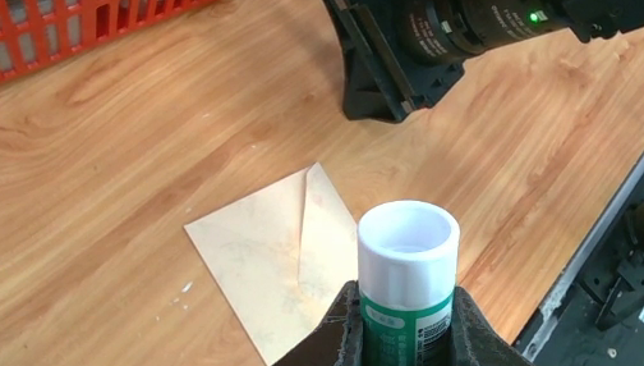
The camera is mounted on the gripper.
Can you tell how far the spot at (x=404, y=329) is from the camera? (in cm)
roughly 10.3 centimeters
Depth reading at the spot at (x=258, y=320)? (in cm)
roughly 38.7 centimeters
How far from the camera would you say the spot at (x=617, y=12) is? (in cm)
roughly 24.2 centimeters
Need the closer of the spot at (x=303, y=323) and the spot at (x=429, y=314) to the camera.
the spot at (x=429, y=314)
